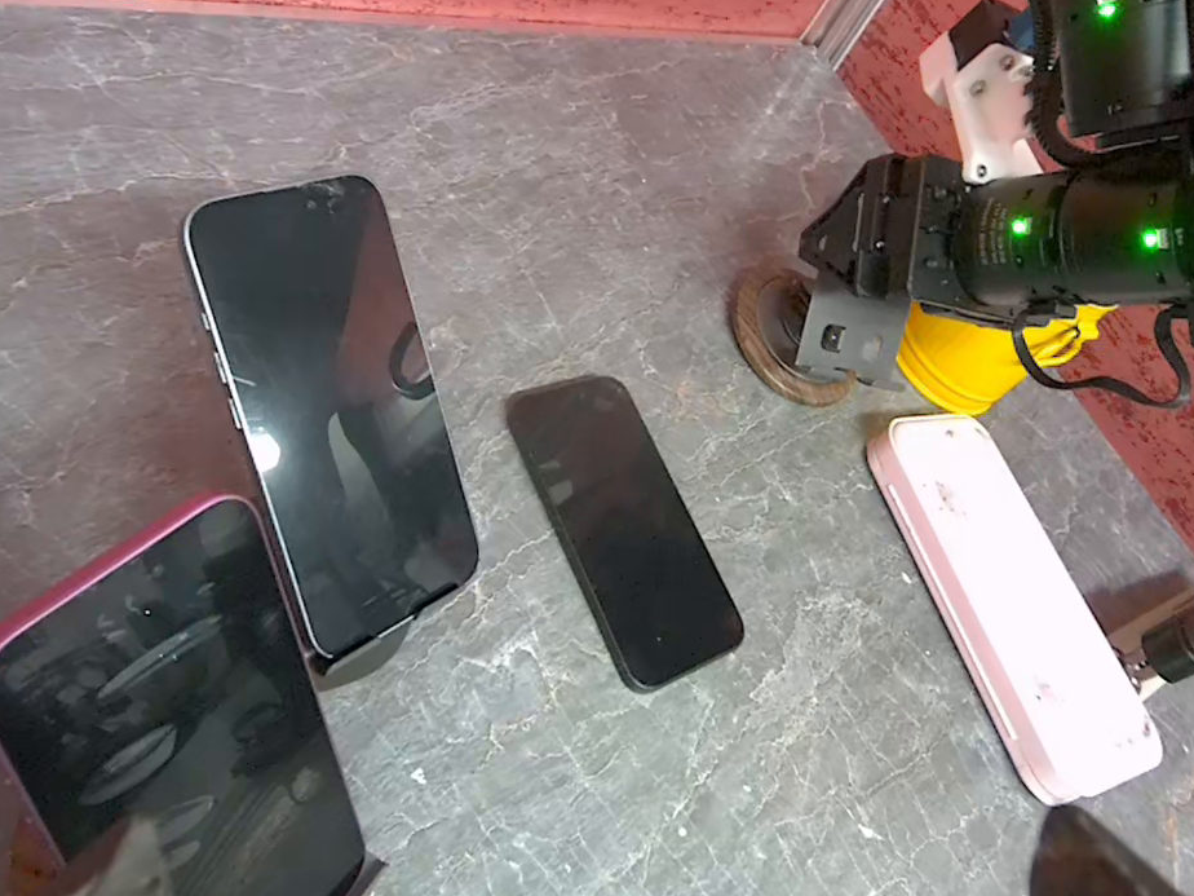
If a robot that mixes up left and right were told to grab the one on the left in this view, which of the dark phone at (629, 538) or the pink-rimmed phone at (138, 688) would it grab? the dark phone
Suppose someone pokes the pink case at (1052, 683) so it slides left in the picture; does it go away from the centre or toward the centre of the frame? toward the centre
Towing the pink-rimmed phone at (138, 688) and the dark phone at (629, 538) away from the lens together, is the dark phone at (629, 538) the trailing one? no
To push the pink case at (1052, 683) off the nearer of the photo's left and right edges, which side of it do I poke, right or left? left
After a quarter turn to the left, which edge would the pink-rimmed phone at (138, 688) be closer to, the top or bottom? bottom
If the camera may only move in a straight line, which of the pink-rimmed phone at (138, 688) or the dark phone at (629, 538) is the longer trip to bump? the dark phone
